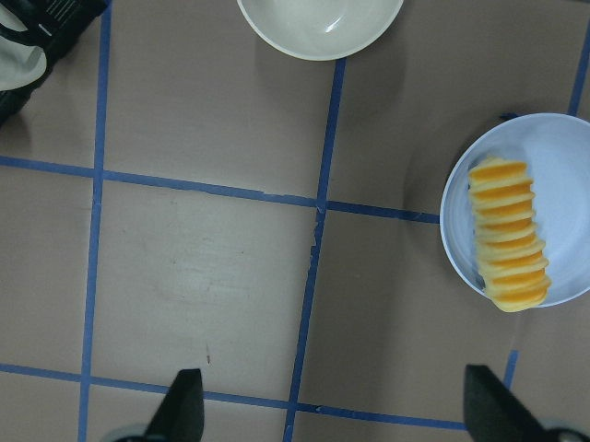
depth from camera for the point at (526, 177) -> approximately 42cm
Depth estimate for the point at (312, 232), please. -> approximately 46cm
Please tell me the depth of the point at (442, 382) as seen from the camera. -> approximately 49cm
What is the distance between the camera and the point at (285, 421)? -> approximately 50cm
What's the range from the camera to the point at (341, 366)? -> approximately 49cm
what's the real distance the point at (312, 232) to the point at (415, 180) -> approximately 12cm
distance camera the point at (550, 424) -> approximately 50cm
